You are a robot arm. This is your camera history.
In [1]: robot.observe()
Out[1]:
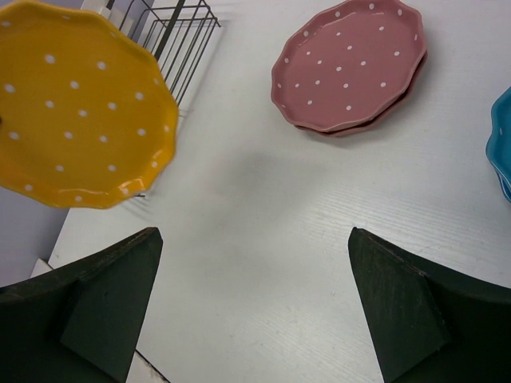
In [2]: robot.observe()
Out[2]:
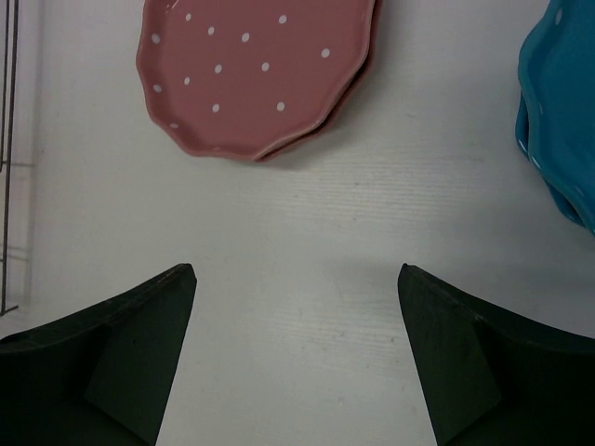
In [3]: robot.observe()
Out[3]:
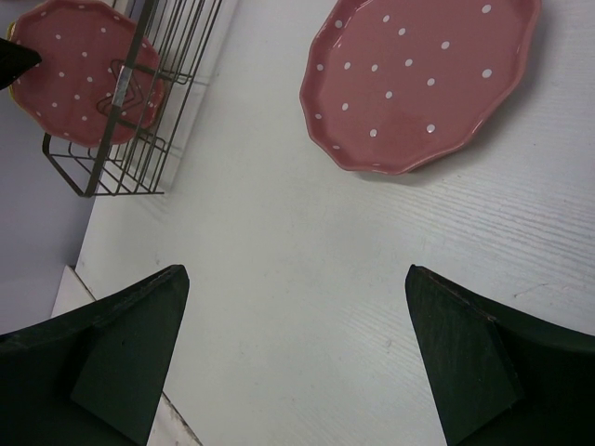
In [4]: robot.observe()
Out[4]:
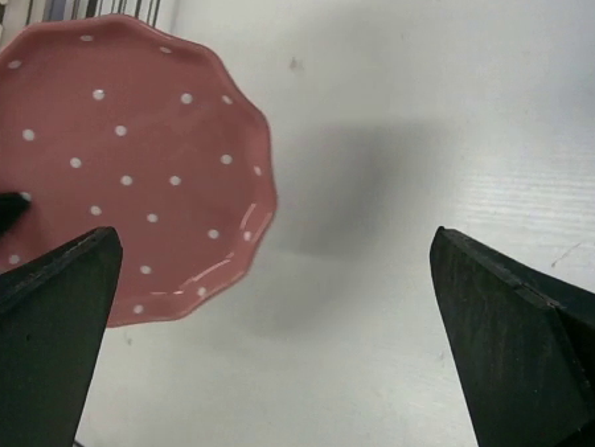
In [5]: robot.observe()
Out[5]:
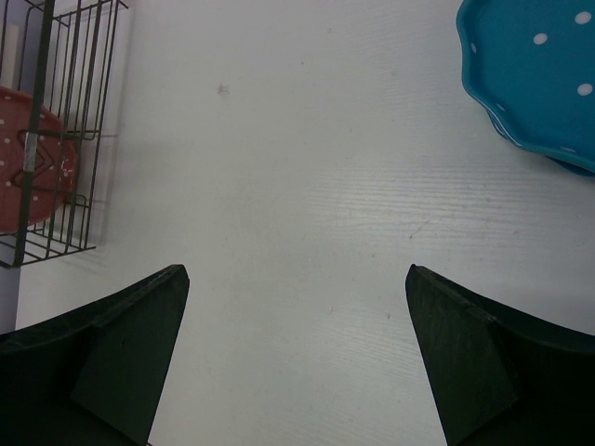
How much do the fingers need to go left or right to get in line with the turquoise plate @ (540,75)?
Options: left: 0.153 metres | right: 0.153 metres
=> right: 0.153 metres
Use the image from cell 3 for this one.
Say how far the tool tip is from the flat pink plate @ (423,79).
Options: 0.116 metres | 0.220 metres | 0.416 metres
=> 0.220 metres
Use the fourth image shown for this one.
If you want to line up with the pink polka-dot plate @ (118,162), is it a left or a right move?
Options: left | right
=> left
